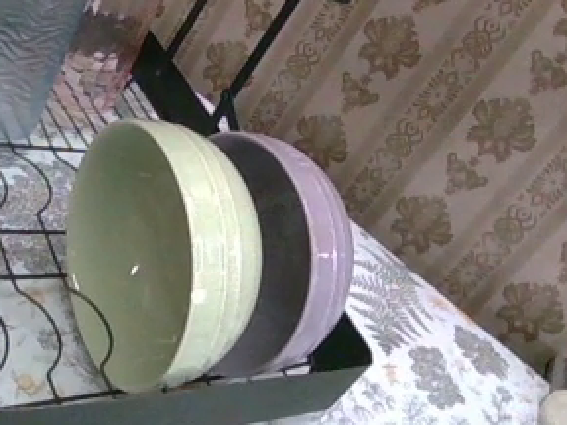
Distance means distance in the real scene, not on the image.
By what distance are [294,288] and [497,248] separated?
1.471 feet

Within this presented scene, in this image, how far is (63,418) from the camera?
36.5 cm

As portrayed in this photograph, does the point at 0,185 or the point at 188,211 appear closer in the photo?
the point at 188,211

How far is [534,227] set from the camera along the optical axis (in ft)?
2.68

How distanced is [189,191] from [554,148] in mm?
507

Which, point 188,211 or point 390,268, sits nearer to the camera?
point 188,211

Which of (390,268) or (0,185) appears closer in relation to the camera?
(0,185)

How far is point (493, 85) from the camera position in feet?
2.58

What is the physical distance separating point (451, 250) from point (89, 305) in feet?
1.57

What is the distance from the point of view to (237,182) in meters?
0.42

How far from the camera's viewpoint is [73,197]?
1.590 ft

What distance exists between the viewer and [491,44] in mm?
774

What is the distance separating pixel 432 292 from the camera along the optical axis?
80.4 centimetres

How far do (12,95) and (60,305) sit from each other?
6.27 inches

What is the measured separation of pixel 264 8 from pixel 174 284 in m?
0.47

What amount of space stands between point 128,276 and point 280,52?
0.45 metres

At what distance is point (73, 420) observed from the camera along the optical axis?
0.37 metres

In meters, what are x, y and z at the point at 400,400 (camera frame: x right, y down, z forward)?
(0.091, 0.147, 0.640)

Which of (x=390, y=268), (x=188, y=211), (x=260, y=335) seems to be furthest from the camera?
(x=390, y=268)

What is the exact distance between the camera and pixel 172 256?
479 millimetres

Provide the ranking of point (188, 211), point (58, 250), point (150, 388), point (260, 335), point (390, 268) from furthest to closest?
point (390, 268)
point (58, 250)
point (260, 335)
point (150, 388)
point (188, 211)

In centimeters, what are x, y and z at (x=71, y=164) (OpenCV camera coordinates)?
(-16.8, -3.8, 59.6)

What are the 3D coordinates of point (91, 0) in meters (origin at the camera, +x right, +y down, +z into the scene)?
(-0.155, -0.170, 0.593)
